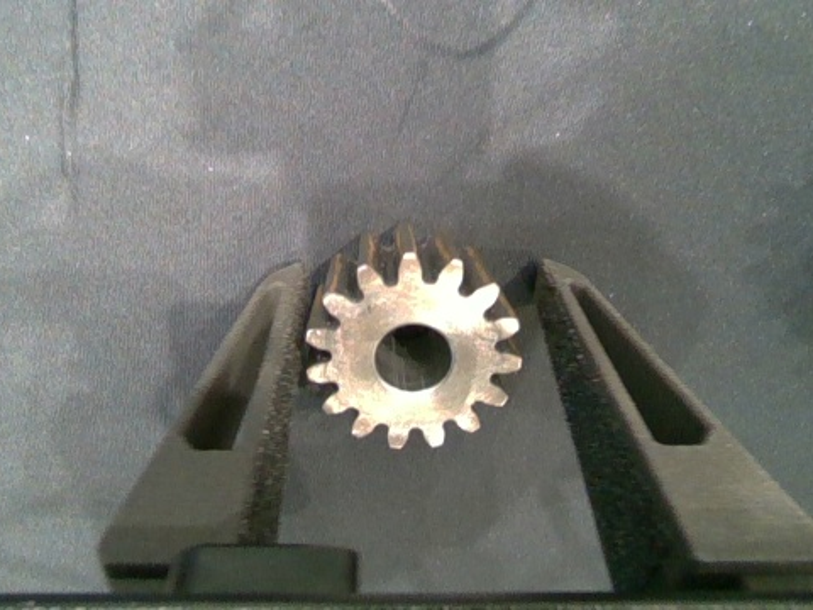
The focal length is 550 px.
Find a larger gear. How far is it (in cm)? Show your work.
Location: (378, 331)
Edges: (313, 305), (499, 374)
Span in pixels = sqrt((499 - 313)**2 + (374 - 305)**2) = 198 px
Actual span ~ 3.8 cm
Depth = focal length * actual span / span in pixels = 550 * 3.8 / 198 = 10.6 cm
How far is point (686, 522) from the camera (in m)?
0.065
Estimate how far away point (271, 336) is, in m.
0.098
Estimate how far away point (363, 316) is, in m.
0.100
